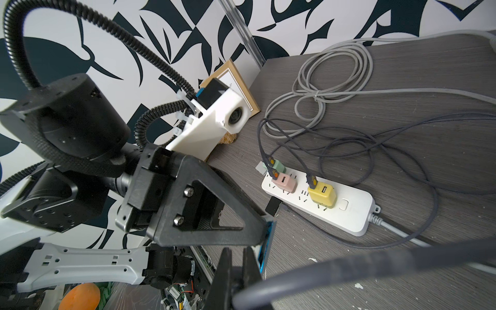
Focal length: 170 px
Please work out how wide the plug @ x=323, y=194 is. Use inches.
2 inches

